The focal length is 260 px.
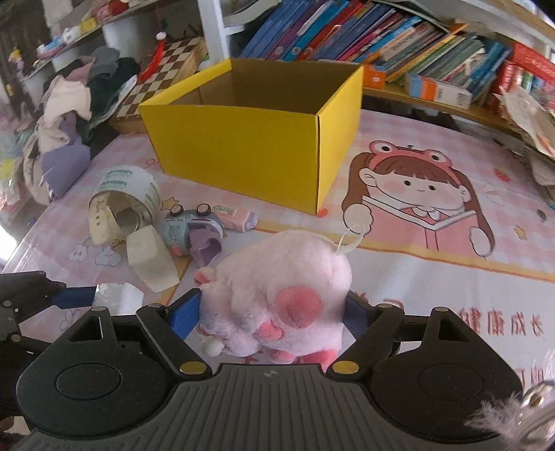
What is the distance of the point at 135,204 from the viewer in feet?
0.900

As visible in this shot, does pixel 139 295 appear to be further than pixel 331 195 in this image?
No

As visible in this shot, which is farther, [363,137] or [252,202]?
[363,137]

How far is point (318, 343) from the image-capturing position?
0.114 metres

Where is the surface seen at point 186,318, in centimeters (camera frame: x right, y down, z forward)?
(-3.8, 4.0, 11.1)

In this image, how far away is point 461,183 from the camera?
292mm

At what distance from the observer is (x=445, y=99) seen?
1.257 ft

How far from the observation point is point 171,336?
0.071 meters

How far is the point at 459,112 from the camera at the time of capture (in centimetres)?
37.7

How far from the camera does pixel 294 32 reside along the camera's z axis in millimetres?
440

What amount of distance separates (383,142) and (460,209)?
0.541ft

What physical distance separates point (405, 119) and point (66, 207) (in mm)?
644

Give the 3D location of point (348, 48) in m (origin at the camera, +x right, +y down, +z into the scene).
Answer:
(0.170, -0.386, 0.431)

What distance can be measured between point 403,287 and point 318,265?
147 millimetres

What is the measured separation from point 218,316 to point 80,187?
43.1 cm

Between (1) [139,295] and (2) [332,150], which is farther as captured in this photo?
(2) [332,150]

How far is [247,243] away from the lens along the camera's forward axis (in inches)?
10.34

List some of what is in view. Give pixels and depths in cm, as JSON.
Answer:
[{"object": "mat", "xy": [434, 278], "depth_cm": 21.2}]
